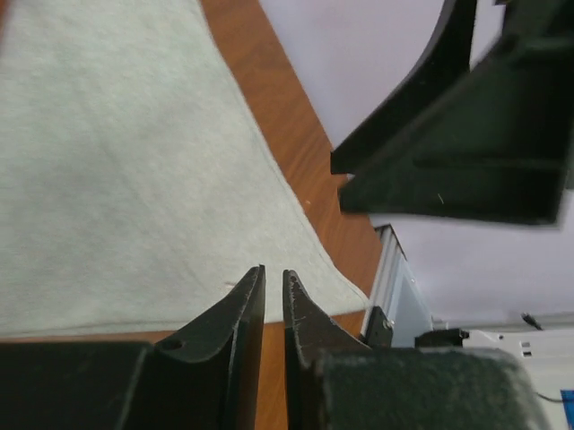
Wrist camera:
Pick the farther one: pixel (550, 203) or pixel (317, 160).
pixel (317, 160)
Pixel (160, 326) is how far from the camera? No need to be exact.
about 27 centimeters
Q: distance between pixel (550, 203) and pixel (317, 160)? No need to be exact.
about 42 centimeters
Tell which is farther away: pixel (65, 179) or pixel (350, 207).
pixel (65, 179)
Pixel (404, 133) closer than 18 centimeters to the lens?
yes
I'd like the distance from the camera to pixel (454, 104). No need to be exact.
about 12 centimeters
